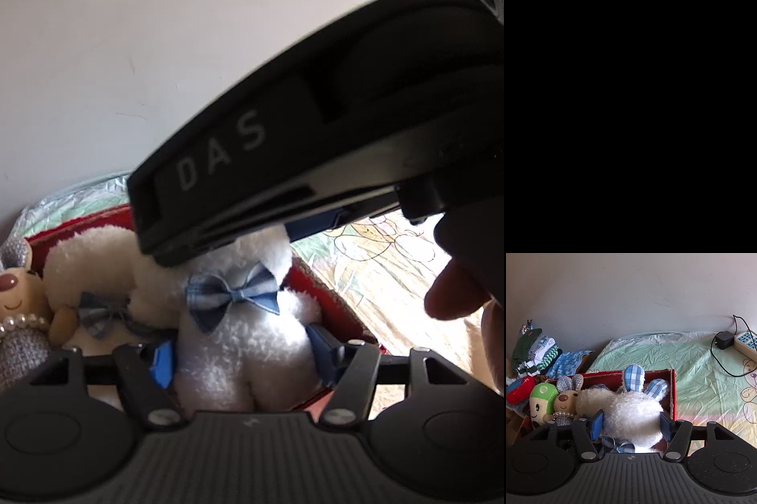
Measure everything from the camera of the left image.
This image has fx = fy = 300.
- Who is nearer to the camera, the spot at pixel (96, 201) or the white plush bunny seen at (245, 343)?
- the white plush bunny seen at (245, 343)
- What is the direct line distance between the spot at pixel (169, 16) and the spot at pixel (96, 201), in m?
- about 0.36 m
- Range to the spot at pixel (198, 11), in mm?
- about 400 mm
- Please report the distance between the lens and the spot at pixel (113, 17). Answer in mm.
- about 353 mm
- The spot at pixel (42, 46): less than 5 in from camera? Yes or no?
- no
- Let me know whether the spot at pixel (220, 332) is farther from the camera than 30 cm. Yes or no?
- no
